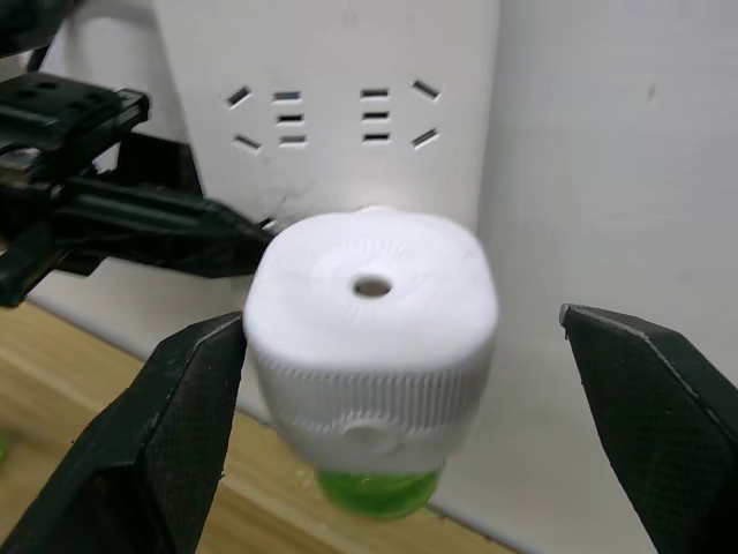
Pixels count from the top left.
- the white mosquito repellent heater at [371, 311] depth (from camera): 9.4 centimeters
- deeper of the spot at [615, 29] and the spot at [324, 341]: the spot at [615, 29]
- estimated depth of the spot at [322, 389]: 8.7 centimeters
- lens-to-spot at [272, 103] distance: 12.5 centimeters
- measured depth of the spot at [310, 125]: 12.8 centimeters
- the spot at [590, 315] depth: 9.2 centimeters
